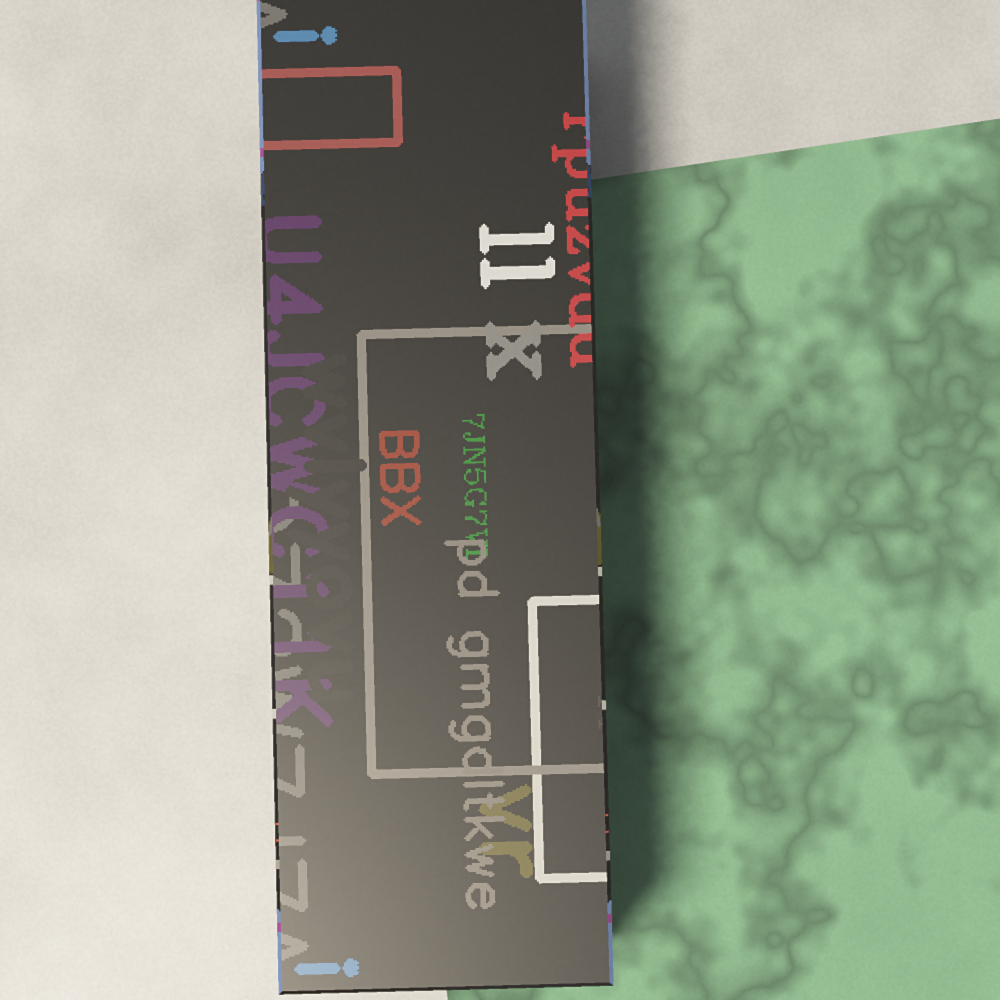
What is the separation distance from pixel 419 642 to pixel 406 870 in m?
0.044

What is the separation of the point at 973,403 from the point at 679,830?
0.115 metres

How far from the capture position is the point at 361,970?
0.550 metres

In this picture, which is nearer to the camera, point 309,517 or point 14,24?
point 309,517

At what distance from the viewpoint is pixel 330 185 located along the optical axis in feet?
1.829

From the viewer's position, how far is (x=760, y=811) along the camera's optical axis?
24.54 inches

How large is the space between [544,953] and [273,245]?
14.8 cm

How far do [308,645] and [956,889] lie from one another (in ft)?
0.539

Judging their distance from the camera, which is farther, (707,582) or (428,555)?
(707,582)

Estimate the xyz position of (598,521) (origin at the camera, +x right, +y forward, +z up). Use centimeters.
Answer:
(1.9, 55.5, -0.4)

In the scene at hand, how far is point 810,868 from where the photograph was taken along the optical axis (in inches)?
24.52

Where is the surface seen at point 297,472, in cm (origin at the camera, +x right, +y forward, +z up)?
(-4.0, 55.5, 0.5)

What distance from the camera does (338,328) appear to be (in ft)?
1.824

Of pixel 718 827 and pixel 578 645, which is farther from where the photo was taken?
pixel 718 827

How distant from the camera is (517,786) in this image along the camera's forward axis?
0.552 meters

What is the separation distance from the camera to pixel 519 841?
0.551 metres

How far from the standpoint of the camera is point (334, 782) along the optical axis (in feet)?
1.810

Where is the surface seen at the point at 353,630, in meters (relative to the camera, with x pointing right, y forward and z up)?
(-0.029, 0.553, -0.025)

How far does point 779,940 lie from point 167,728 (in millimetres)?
142

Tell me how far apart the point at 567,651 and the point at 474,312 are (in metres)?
0.069

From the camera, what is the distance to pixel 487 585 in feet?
1.816
